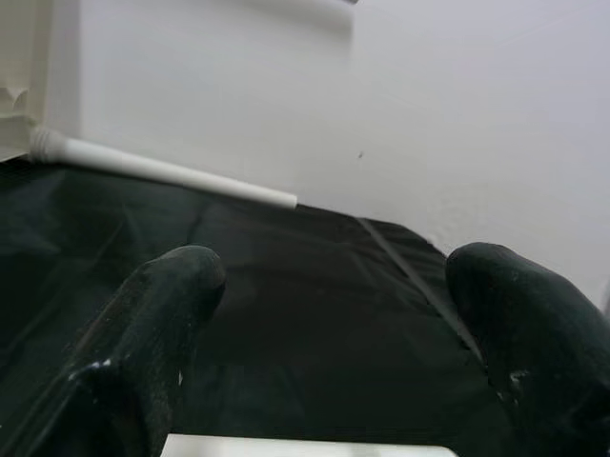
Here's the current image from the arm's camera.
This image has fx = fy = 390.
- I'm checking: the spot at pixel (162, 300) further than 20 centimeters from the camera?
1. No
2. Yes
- 1.
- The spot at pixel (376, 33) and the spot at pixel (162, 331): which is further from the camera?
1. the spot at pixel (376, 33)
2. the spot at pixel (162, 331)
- 1.
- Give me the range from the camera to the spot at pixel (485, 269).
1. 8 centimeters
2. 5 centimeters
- 1.
